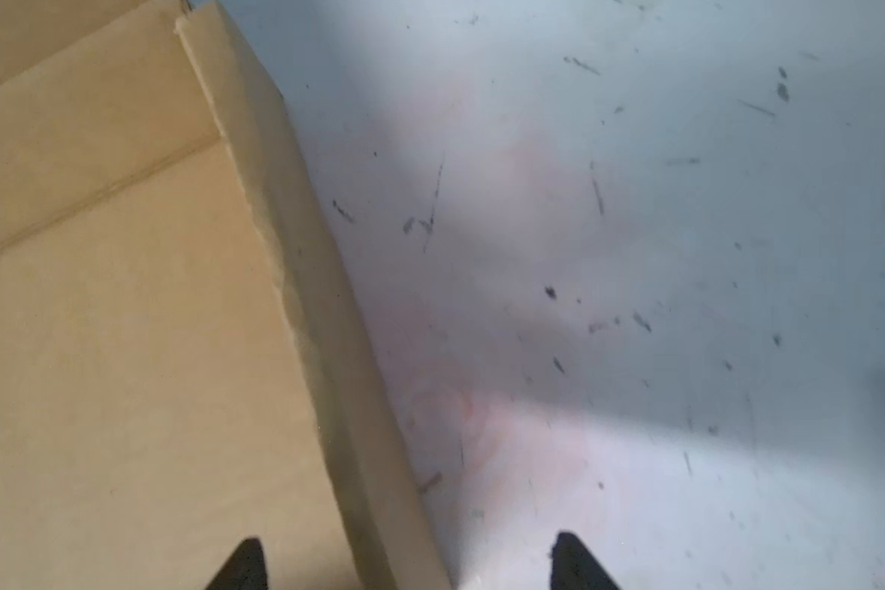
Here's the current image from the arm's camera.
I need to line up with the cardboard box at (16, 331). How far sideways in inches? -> left by 5.5
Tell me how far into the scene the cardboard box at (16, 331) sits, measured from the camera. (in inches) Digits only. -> 7.3
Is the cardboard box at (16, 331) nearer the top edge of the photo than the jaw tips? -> yes
